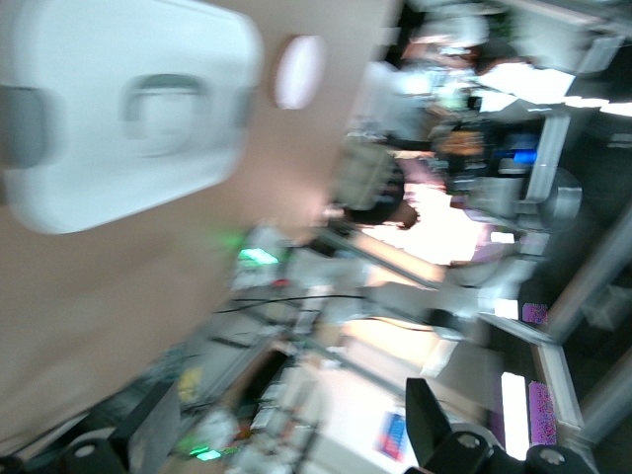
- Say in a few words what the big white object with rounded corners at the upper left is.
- A white plastic case or lid
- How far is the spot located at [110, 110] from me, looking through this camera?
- 36.4 centimeters.
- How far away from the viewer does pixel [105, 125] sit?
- 36.8 centimeters.
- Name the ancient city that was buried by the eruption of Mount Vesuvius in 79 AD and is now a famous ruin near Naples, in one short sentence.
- The city was Pompeii.
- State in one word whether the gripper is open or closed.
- Open
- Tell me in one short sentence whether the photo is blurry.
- Yes, the photo is blurry.
